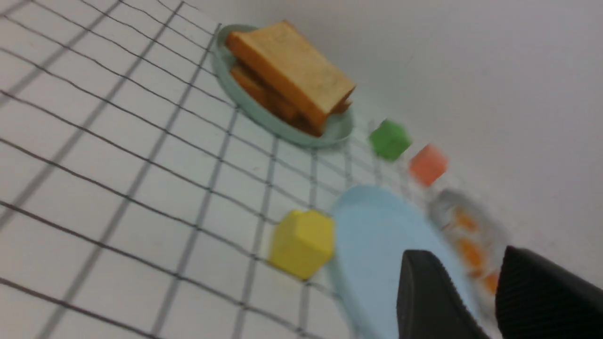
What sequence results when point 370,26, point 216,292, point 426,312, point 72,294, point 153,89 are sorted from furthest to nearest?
point 370,26, point 153,89, point 216,292, point 72,294, point 426,312

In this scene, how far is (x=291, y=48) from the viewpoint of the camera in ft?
1.649

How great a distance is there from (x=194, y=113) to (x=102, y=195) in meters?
0.150

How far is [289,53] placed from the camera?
49.1 centimetres

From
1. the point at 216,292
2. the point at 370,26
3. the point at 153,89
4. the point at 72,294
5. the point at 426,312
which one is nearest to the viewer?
the point at 426,312

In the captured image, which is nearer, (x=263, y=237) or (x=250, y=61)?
(x=263, y=237)

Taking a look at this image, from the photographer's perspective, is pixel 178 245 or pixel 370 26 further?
pixel 370 26

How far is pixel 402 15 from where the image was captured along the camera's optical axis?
55.5 cm

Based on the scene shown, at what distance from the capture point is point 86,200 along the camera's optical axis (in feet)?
0.876

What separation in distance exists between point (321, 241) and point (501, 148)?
452 millimetres

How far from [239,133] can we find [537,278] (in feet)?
1.159

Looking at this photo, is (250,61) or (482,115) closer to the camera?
(250,61)

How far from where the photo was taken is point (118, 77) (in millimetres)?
373

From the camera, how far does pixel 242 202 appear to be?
361 mm

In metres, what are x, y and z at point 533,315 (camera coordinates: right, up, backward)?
(0.055, -0.034, -0.104)

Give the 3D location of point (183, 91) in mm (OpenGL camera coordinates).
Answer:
(-119, 83, -420)

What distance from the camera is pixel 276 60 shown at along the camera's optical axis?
1.519ft

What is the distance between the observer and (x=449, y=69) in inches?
23.35

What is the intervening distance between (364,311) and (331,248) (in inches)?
2.53

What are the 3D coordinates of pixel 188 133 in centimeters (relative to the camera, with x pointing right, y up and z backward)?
(-10.3, 3.7, -37.8)

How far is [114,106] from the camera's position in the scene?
1.129ft

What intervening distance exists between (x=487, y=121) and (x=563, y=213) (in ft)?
0.800
